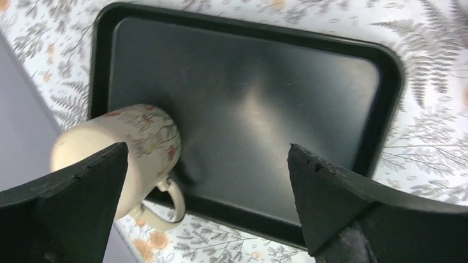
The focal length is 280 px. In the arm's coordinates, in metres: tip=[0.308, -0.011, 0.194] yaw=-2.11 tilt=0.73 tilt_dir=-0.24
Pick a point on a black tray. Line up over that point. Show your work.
Black tray: at (259, 86)
Spot straight below the gripper: (247, 102)
Gap right in the picture ~ 0.013 m
Gap up in the picture ~ 0.019 m
Picture right, in the arm's axes = (cos(yaw), sin(yaw)) = (cos(-2.11), sin(-2.11)) = (-0.513, -0.858)
Picture up, in the arm's axes = (-sin(yaw), cos(yaw)) = (0.858, -0.513)
Move = gap right * picture right + gap up * picture up = 0.013 * (-0.513, -0.858) + 0.019 * (0.858, -0.513) = (0.010, -0.021) m
Goal = tip + move = (0.308, -0.011) + (0.010, -0.021) = (0.318, -0.032) m
Distance to move = sqrt(0.010**2 + (-0.021)**2) = 0.023 m
Lined up before the move (within 0.02 m)? 0.023 >= 0.02, so no
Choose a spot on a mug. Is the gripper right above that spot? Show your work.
Mug: at (138, 125)
Spot straight below the gripper: (247, 102)
Gap right in the picture ~ -0.105 m
Gap up in the picture ~ -0.019 m
Picture right, in the arm's axes = (cos(yaw), sin(yaw)) = (cos(-2.11), sin(-2.11)) = (-0.513, -0.858)
Picture up, in the arm's axes = (-sin(yaw), cos(yaw)) = (0.858, -0.513)
Move = gap right * picture right + gap up * picture up = -0.105 * (-0.513, -0.858) + (-0.019) * (0.858, -0.513) = (0.038, 0.100) m
Goal = tip + move = (0.308, -0.011) + (0.038, 0.100) = (0.346, 0.089) m
Distance to move = sqrt(0.038**2 + 0.100**2) = 0.107 m
Lined up (within 0.02 m)? 0.107 >= 0.02, so no
